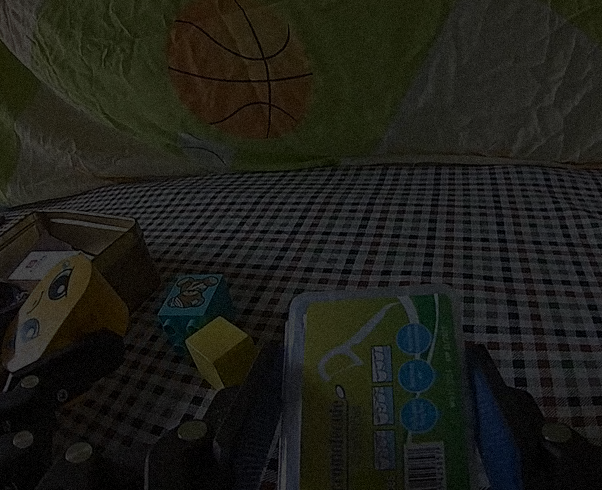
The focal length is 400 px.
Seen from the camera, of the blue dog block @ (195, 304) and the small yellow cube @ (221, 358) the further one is the blue dog block.
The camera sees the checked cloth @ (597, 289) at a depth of 20.9 cm.
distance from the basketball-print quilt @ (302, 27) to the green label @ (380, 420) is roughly 35.2 cm
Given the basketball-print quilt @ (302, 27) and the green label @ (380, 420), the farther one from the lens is the basketball-print quilt.
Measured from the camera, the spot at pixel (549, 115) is 32.9 cm away.
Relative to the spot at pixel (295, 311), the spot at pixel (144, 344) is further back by 12.4 cm.
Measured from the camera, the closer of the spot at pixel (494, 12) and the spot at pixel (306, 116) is the spot at pixel (494, 12).
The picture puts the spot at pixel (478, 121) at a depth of 35.7 cm.
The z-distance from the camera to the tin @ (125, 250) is 27.0 cm.
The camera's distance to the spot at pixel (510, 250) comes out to 26.3 cm.
